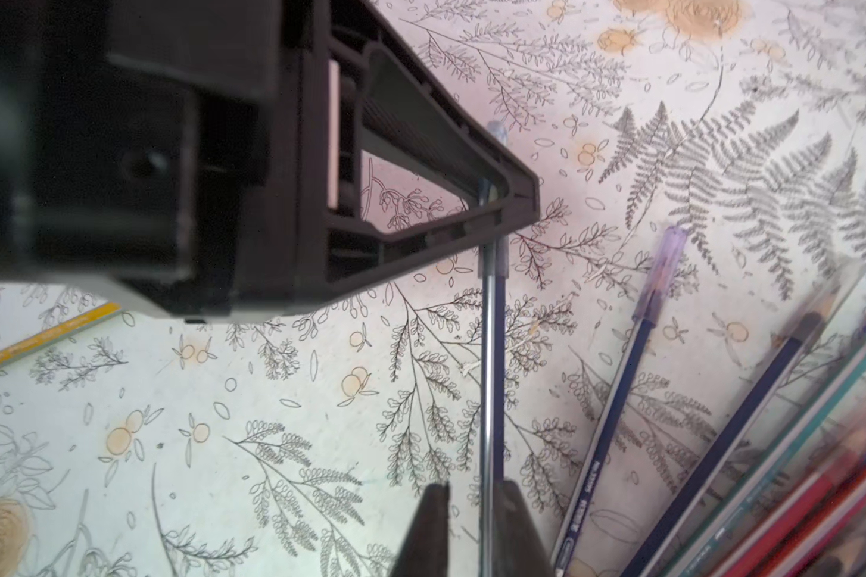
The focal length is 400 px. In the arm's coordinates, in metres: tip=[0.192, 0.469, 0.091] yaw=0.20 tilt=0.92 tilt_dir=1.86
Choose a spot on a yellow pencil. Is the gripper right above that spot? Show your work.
Yellow pencil: pixel (95, 315)
Where the gripper would land: (492, 502)
Gap right in the image ≈ -0.208 m
Gap up in the image ≈ 0.079 m
Image right, in the arm's axes = (cos(yaw), sin(yaw)) = (cos(0.20), sin(0.20)) = (0.980, 0.199)
Image up, in the arm's axes = (-sin(yaw), cos(yaw)) = (-0.199, 0.980)
Move = gap right * image right + gap up * image up = -0.208 * (0.980, 0.199) + 0.079 * (-0.199, 0.980) = (-0.220, 0.036) m
Goal = tip + move = (0.192, 0.469) + (-0.220, 0.036) = (-0.028, 0.505) m
Length of the move = sqrt((-0.220)^2 + 0.036^2) = 0.223 m
Lined up (within 0.02 m)? 0.223 >= 0.02, so no
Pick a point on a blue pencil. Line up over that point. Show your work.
Blue pencil: pixel (655, 291)
Where the gripper would land: (492, 502)
Gap right in the image ≈ 0.074 m
Gap up in the image ≈ 0.078 m
Image right, in the arm's axes = (cos(yaw), sin(yaw)) = (cos(0.20), sin(0.20)) = (0.980, 0.199)
Image up, in the arm's axes = (-sin(yaw), cos(yaw)) = (-0.199, 0.980)
Move = gap right * image right + gap up * image up = 0.074 * (0.980, 0.199) + 0.078 * (-0.199, 0.980) = (0.057, 0.091) m
Goal = tip + move = (0.192, 0.469) + (0.057, 0.091) = (0.249, 0.560) m
Length of the move = sqrt(0.057^2 + 0.091^2) = 0.107 m
Already lined up (within 0.02 m)? 0.107 >= 0.02, so no
